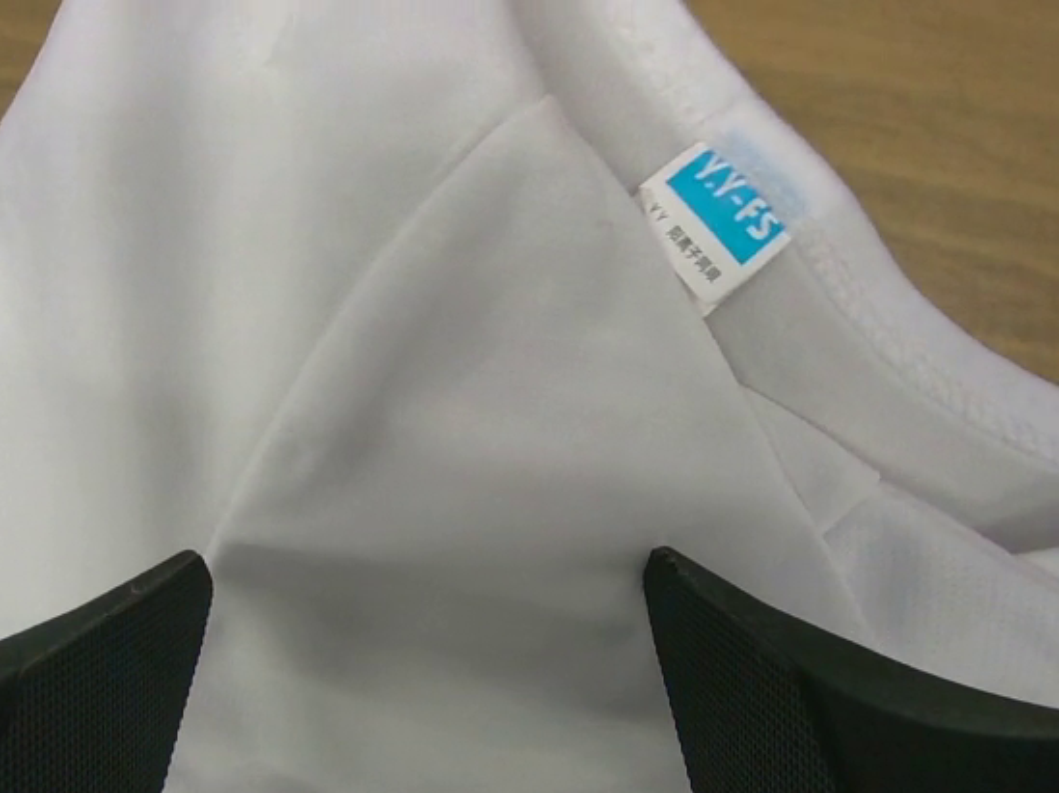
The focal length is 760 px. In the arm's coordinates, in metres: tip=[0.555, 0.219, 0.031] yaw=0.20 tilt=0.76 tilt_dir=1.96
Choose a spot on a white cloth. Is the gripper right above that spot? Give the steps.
White cloth: at (296, 290)
Where the gripper would land: (421, 567)
Offset right in the picture ≈ -0.023 m
Offset up in the picture ≈ 0.054 m
Picture right, in the arm's axes = (cos(yaw), sin(yaw)) = (cos(0.20), sin(0.20)) = (0.980, 0.199)
Picture up, in the arm's axes = (-sin(yaw), cos(yaw)) = (-0.199, 0.980)
Move = offset right · picture right + offset up · picture up = -0.023 · (0.980, 0.199) + 0.054 · (-0.199, 0.980) = (-0.033, 0.048) m
Target = tip + move = (0.555, 0.219) + (-0.033, 0.048) = (0.522, 0.267) m
Distance to move = √((-0.033)² + 0.048²) = 0.058 m
Lined up (within 0.02 m)? 0.058 ≥ 0.02, so no
